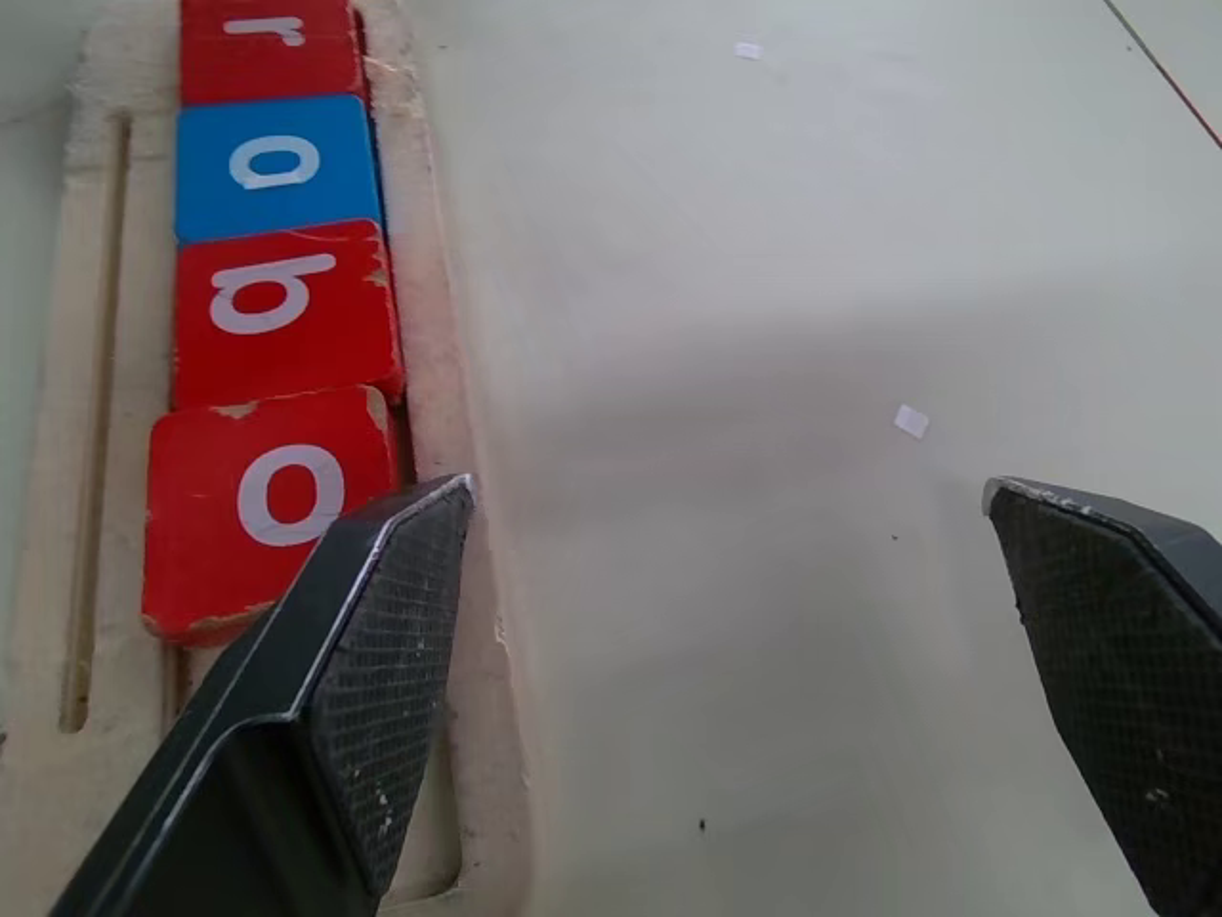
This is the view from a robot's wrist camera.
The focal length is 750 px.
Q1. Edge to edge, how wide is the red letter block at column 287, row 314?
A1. 3.0 centimeters or so.

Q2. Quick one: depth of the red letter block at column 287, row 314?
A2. Somewhere near 10.8 centimeters.

